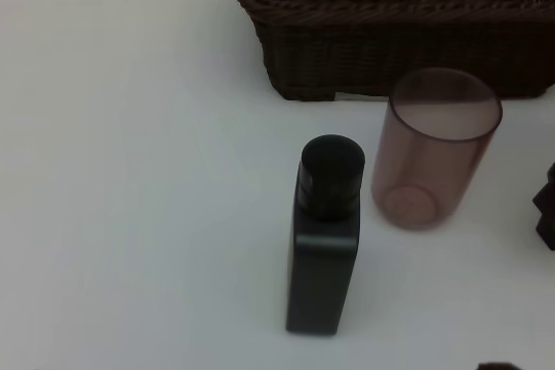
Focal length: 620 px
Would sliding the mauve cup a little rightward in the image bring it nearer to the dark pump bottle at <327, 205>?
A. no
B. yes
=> A
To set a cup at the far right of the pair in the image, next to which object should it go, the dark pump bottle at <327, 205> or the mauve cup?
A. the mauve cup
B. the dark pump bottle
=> A
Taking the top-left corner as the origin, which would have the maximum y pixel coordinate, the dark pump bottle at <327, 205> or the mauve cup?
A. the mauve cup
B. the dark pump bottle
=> B
